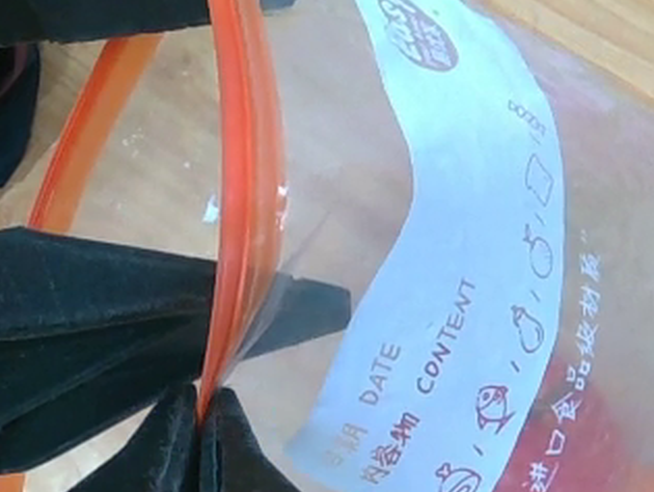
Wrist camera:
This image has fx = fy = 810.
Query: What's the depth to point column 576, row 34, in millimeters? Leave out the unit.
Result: 396
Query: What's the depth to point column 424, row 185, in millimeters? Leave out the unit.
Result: 164
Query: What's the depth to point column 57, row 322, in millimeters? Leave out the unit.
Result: 115
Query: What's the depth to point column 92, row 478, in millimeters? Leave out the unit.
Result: 94
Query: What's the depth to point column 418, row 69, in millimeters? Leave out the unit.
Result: 178
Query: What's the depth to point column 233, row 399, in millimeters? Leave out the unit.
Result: 133
